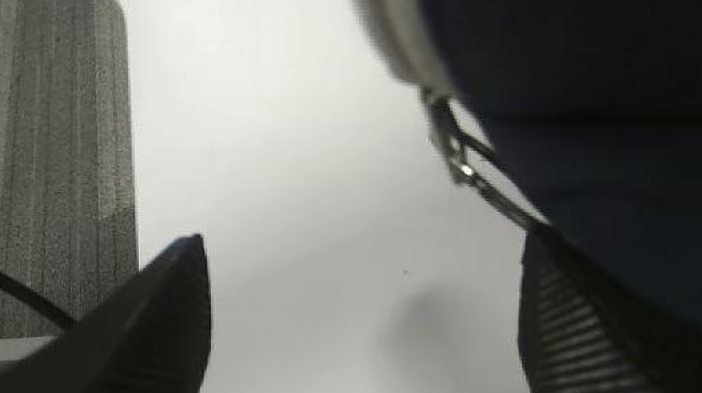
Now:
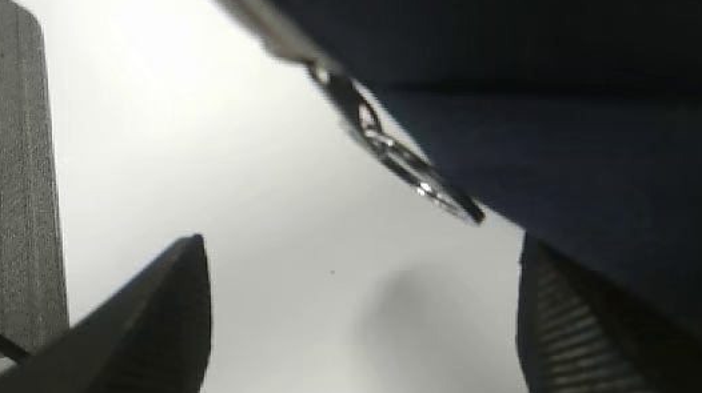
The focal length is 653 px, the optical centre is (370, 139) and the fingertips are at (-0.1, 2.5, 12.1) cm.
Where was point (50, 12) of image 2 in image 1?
out of view
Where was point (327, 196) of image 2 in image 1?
[386, 199]
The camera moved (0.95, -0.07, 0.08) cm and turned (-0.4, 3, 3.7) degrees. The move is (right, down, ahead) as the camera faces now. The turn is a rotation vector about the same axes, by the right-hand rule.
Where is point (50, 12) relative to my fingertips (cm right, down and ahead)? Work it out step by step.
Match in image 1: out of view, so can't triangulate
Estimated depth: about 28.7 cm
Right of the camera: about -13.9 cm
Down from the camera: about -5.5 cm
From the fingertips = (right, down, depth) - fingertips = (-13.9, -5.5, 28.7) - (-0.1, 2.5, 12.1) = (-13.8, -8.0, 16.6) cm
If I closed now, would that point be between the fingertips? no
